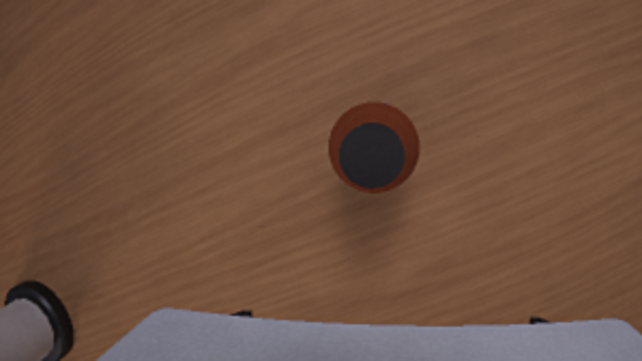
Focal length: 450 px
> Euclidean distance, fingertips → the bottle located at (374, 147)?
88 millimetres
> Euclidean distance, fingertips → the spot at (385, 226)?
205 millimetres
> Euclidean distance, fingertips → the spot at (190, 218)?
261 millimetres
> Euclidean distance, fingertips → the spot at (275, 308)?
243 millimetres
